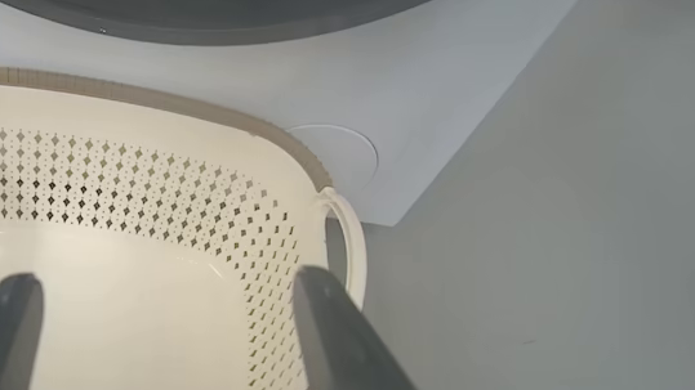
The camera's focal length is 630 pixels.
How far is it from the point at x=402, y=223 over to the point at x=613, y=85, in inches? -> They're about 17.5 inches apart.
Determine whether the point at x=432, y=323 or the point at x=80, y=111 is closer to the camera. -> Should be the point at x=80, y=111.
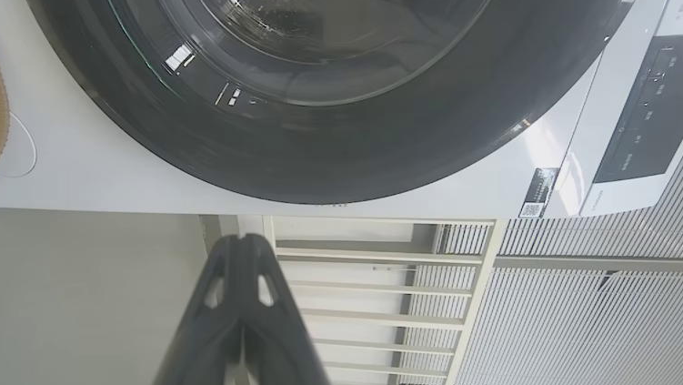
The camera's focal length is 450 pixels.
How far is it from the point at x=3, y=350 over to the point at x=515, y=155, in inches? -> They're about 26.6 inches apart.
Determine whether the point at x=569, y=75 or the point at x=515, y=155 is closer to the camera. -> Should be the point at x=569, y=75.
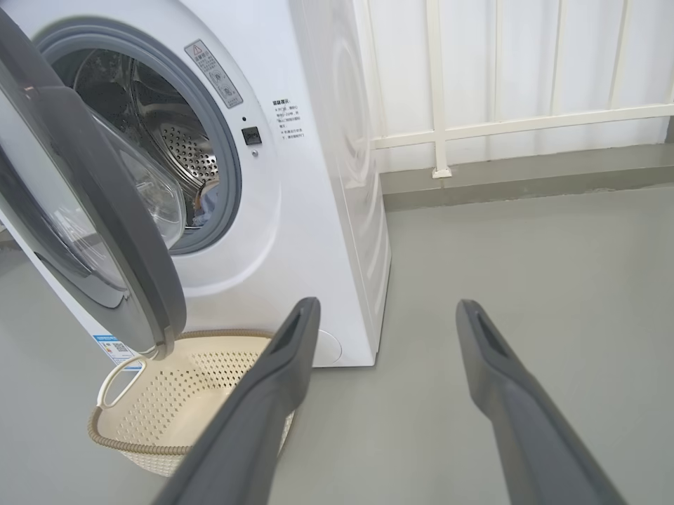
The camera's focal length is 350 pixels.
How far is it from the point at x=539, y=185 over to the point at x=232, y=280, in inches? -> They're about 39.0 inches apart.
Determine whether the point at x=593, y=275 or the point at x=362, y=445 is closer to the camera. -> Should be the point at x=362, y=445.
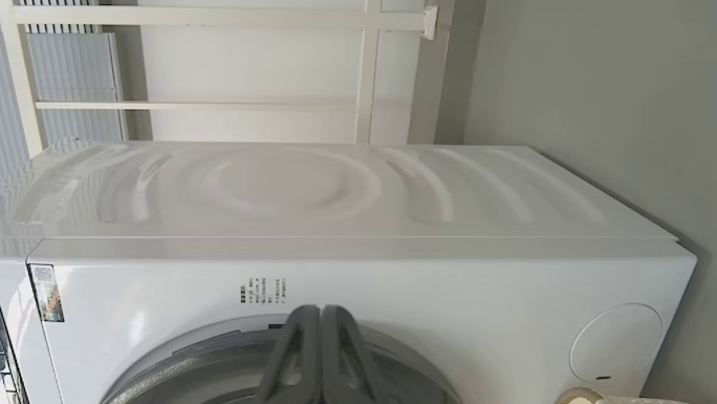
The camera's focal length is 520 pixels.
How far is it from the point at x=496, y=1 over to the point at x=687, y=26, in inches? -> They're about 20.9 inches apart.
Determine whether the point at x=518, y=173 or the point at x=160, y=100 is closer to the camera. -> Should be the point at x=518, y=173.
